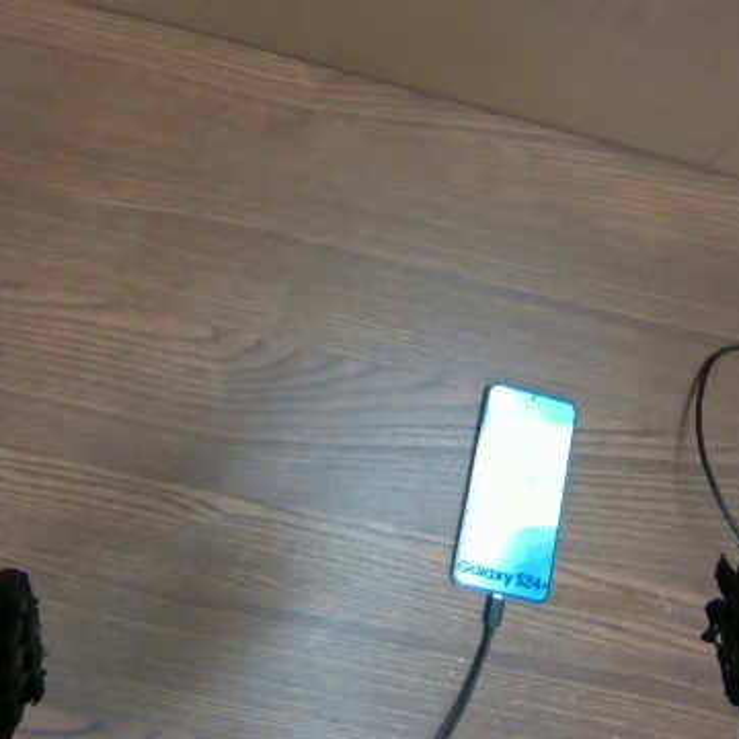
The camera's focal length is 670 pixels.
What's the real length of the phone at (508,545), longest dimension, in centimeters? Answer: The length of the phone at (508,545) is about 16 centimeters.
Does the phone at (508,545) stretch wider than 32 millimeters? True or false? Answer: True.
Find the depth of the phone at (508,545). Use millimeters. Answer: The camera is separated from the phone at (508,545) by 504 millimeters.
